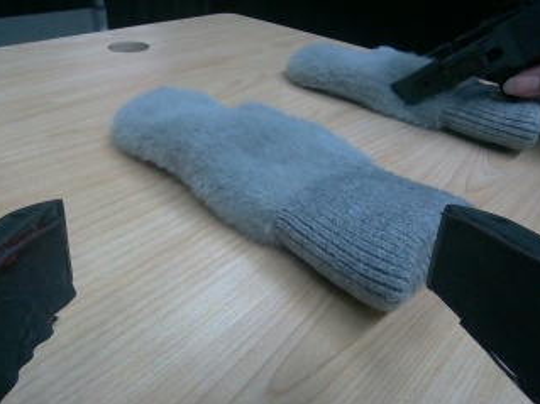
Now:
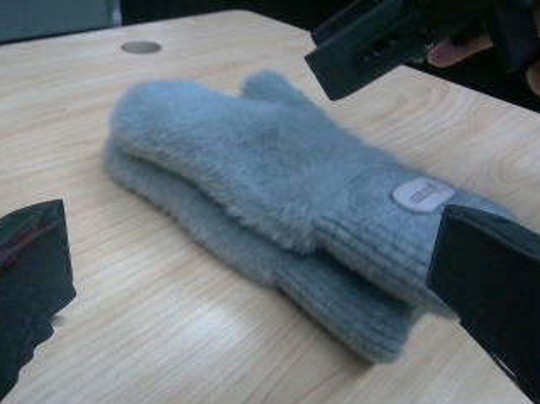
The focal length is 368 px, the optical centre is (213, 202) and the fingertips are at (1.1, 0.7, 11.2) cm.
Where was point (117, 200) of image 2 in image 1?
[108, 183]
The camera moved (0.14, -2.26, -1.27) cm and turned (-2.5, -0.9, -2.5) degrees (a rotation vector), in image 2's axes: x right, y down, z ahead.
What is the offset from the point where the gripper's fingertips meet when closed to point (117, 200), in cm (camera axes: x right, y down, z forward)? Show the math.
Match in image 1: (108, 183)
Lens distortion: small
Corrected for the turn = (108, 183) rotated by (2.5, 0.9, 2.5) degrees = (115, 163)
Shift in y = 163 - 200 = -37 px
Pixels from centre = 163 - 202 = -39 px
Depth = (focal length · move down - pixels from centre · move ahead) / shift = (368 · (-2.26) - (-39) · (-1.27)) / (-37) = (-831.68 - 49.53) / (-37) = -881.21 / (-37) = 23.8 cm
Right of the camera = (x - centre x) · depth / focal length = (117 - 213) · 23.8 / 368 = -6.2 cm
Down from the camera = (y - centre y) · depth / focal length = (200 - 202) · 23.8 / 368 = -0.1 cm
Offset = (right, down, depth) - fingertips = (-6.2, -0.1, 23.8) - (1.1, 0.7, 11.2) = (-7.3, -0.8, 12.6) cm
Between the fingers? no
